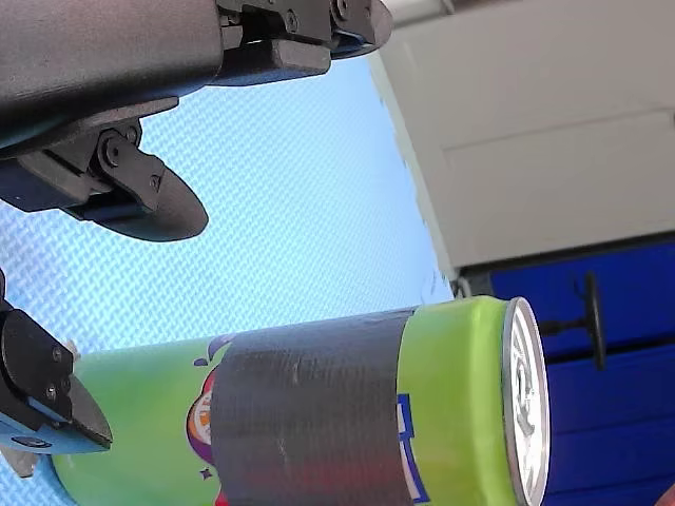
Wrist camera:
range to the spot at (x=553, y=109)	213 centimetres
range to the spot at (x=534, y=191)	226 centimetres
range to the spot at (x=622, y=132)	207 centimetres
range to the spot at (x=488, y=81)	217 centimetres
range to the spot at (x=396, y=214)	54 centimetres
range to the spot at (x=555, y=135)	216 centimetres
